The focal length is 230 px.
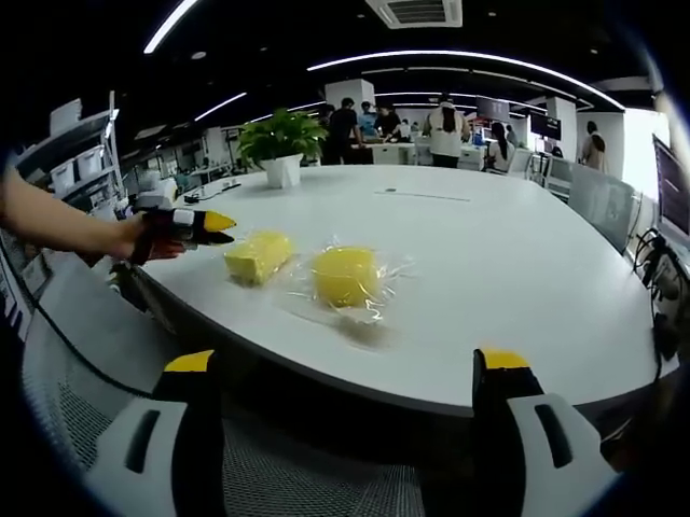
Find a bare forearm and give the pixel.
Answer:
(60, 224)

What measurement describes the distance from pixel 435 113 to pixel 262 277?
2851 millimetres

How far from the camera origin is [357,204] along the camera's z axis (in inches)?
22.86

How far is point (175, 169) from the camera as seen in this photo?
187.43 inches

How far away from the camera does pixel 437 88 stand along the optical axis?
4755 mm

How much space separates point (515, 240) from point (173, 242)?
0.603 meters

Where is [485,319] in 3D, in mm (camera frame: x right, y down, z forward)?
(152, 70, 208)

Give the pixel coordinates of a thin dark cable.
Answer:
(81,363)

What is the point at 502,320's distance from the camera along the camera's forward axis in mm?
201

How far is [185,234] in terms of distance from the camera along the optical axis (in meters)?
0.286

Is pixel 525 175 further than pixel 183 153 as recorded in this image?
No

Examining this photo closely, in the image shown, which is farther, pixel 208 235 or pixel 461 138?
pixel 461 138

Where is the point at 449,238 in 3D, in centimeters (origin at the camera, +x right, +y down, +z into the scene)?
(18.2, -3.0, 37.5)

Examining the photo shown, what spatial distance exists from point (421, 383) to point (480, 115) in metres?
3.465

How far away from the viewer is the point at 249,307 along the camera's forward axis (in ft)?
0.880

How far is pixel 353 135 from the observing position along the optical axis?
317.6 centimetres

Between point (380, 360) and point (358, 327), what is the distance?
4.6 cm

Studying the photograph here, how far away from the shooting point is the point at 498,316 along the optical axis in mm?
208

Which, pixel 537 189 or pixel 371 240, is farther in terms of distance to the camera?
pixel 537 189
